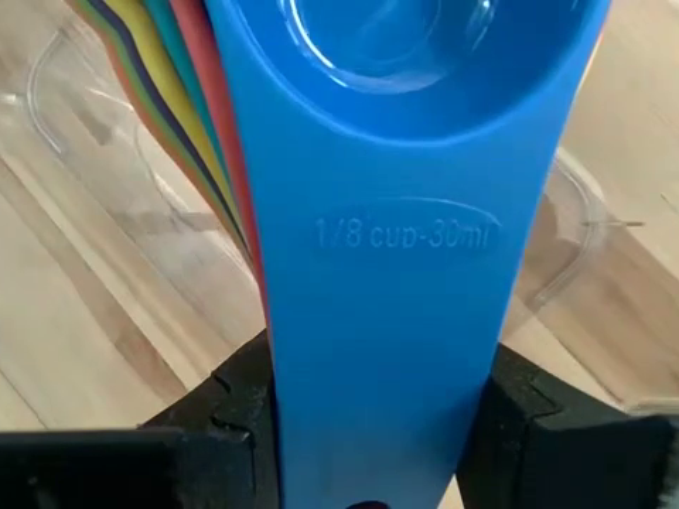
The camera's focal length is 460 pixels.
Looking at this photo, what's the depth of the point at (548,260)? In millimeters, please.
Somewhere near 172 millimeters.
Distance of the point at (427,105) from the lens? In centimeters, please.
It's 6.3 centimeters away.
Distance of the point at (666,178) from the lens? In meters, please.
It's roughly 0.164 meters from the lens.
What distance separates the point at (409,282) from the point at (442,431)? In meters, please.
Roughly 0.032 meters.
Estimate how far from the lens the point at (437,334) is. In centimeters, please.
Estimated at 7.1 centimeters.
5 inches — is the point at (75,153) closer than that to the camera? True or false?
False.
